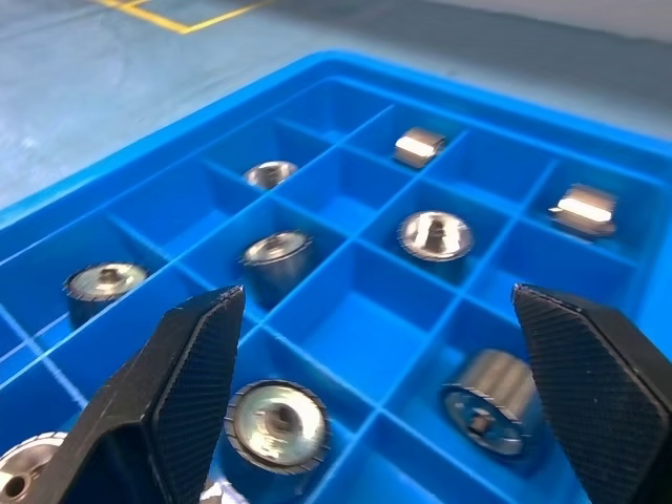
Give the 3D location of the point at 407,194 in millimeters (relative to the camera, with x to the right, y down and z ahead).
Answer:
(39, -29, 216)

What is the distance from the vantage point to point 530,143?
228mm

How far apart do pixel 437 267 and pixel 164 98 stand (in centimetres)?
30.1

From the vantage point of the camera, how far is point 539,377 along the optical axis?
9.1 cm

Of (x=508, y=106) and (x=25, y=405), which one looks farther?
(x=508, y=106)

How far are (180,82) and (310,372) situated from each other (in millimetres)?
341

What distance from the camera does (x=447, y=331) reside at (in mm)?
167

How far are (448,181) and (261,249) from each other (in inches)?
4.67

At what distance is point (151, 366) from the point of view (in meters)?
0.067

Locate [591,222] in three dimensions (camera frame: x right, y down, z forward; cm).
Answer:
(12.8, -1.4, 20.2)

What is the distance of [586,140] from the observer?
0.707ft

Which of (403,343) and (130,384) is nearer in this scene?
(130,384)

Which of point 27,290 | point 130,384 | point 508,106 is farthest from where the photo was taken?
point 508,106

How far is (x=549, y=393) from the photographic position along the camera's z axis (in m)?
0.086

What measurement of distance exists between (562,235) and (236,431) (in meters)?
0.160

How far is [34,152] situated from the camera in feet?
1.028

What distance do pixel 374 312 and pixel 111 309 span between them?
11.3 cm

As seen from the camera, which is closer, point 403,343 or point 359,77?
point 403,343

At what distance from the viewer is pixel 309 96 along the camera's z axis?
27.5 cm

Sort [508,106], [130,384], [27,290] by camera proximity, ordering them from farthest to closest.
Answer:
[508,106] > [27,290] > [130,384]

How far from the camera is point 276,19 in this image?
0.494m

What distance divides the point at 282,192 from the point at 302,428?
12.0cm

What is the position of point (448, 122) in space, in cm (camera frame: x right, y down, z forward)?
(7.0, -7.8, 24.8)
